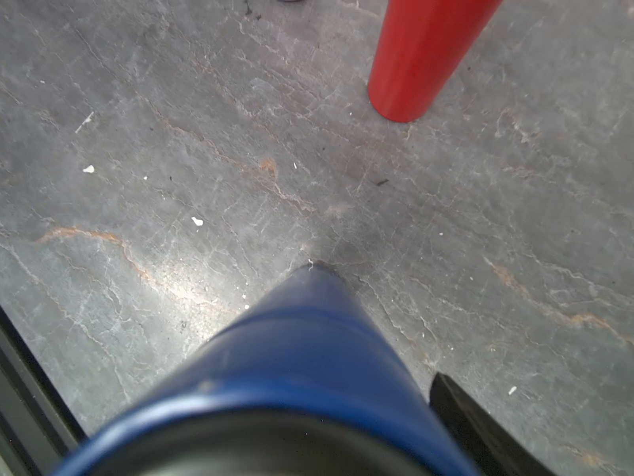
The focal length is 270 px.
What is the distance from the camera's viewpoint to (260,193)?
25.5 cm

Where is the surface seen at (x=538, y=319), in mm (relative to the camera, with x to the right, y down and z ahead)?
(203, 69, 240)

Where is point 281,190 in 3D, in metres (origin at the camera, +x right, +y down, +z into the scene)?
(-0.034, -0.043, 0.255)

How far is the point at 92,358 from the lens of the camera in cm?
24.9

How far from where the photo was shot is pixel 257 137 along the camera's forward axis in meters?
0.26

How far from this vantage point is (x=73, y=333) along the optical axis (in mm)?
251

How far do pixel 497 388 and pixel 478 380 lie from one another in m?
0.02

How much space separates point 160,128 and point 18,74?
15.6 cm

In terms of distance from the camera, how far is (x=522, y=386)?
237 mm

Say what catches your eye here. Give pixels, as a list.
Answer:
- thermos (303,350)

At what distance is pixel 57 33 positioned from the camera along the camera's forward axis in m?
0.27

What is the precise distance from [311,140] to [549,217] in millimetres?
235

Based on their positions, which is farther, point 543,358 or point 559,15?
point 559,15

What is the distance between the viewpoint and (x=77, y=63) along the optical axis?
27.0 cm

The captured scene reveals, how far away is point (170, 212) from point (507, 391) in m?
0.35

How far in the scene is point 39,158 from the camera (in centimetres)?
26.4
